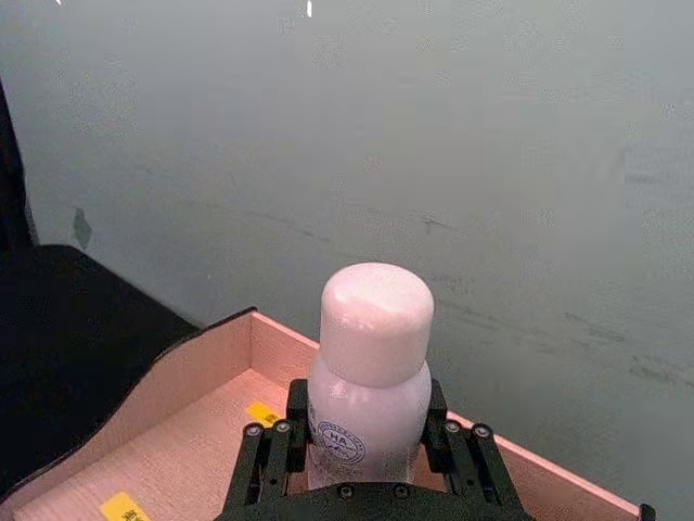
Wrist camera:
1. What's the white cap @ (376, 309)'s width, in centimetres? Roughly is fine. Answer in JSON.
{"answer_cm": 3}
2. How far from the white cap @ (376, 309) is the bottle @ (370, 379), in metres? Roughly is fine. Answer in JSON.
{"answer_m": 0.02}
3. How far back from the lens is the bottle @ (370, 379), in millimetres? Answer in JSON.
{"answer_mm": 123}
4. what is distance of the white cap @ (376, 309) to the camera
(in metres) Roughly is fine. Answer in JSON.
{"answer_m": 0.12}
